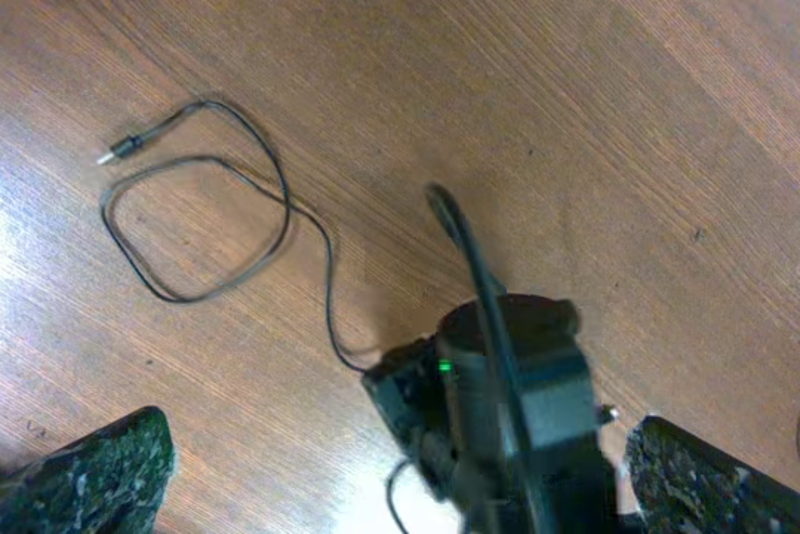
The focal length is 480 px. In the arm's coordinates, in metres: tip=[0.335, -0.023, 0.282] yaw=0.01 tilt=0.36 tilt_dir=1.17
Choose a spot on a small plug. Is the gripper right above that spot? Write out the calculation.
Small plug: at (126, 147)
Spot straight below the gripper: (358, 263)
Gap right in the picture ≈ -0.168 m
Gap up in the picture ≈ 0.087 m
Picture right, in the arm's axes = (cos(yaw), sin(yaw)) = (cos(0.01), sin(0.01)) = (1.000, 0.010)
Picture up, in the arm's axes = (-sin(yaw), cos(yaw)) = (-0.010, 1.000)
Move = gap right × picture right + gap up × picture up = -0.168 × (1.000, 0.010) + 0.087 × (-0.010, 1.000) = (-0.169, 0.085) m
New position = tip + move = (0.335, -0.023) + (-0.169, 0.085) = (0.166, 0.062) m
Length of the move = √((-0.169)² + 0.085²) = 0.189 m
Lined up (within 0.02 m)? 0.189 ≥ 0.02, so no
